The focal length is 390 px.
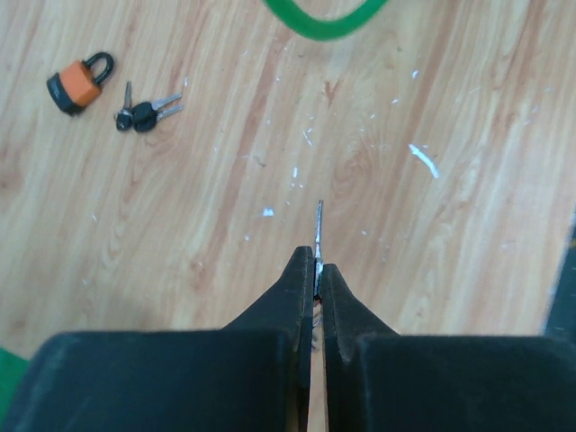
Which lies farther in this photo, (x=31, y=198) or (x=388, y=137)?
(x=31, y=198)

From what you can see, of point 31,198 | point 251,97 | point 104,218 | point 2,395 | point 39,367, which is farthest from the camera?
point 31,198

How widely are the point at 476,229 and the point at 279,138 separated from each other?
0.586ft

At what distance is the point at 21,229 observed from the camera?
0.446 m

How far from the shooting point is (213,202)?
0.359m

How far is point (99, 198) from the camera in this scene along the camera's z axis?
41.1 centimetres

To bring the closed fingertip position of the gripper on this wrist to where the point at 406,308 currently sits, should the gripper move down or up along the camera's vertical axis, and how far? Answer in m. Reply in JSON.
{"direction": "down", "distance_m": 0.049}

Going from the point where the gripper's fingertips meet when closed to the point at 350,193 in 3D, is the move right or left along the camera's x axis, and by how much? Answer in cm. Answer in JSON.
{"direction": "right", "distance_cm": 3.8}

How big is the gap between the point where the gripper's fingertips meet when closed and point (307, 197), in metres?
0.181

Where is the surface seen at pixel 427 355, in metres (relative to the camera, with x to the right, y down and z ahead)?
(0.012, 0.012, 0.032)

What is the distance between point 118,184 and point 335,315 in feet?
1.198

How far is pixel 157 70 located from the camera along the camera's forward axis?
15.92 inches

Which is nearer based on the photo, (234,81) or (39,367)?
(39,367)

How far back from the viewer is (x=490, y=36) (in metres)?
0.286

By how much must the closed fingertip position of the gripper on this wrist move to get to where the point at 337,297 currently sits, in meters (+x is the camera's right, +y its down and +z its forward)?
(0.000, 0.002, -0.046)

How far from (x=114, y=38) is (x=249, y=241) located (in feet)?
0.905

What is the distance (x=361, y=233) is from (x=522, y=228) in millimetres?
117

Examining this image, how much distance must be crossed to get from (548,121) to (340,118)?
0.513ft

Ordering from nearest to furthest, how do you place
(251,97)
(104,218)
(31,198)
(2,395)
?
1. (2,395)
2. (251,97)
3. (104,218)
4. (31,198)

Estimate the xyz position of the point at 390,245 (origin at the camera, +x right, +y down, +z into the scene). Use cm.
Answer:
(7.9, 2.3, 29.5)

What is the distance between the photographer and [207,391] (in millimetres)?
32

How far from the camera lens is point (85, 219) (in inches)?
16.30

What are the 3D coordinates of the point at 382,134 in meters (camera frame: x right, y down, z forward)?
(0.076, -0.066, 0.309)

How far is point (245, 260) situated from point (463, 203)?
0.184m

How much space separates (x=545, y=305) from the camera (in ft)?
0.821

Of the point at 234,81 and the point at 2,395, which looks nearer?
the point at 2,395

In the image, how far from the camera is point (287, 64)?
1.146 ft
